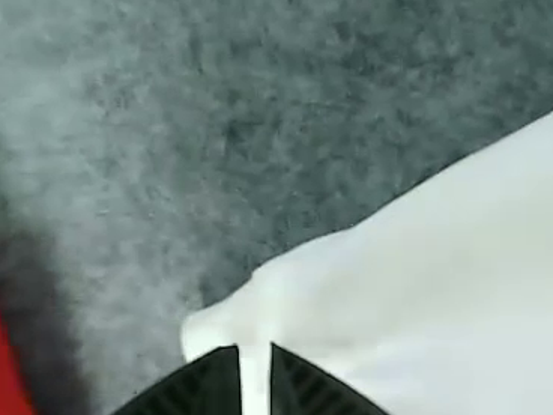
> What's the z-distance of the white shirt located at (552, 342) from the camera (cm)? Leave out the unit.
14.3
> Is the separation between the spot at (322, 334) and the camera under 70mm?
no
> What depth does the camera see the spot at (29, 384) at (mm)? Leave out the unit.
157
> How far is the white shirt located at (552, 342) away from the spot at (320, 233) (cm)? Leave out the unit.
5.4
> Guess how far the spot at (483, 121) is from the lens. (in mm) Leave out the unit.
140
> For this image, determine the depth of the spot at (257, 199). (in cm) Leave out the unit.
14.6
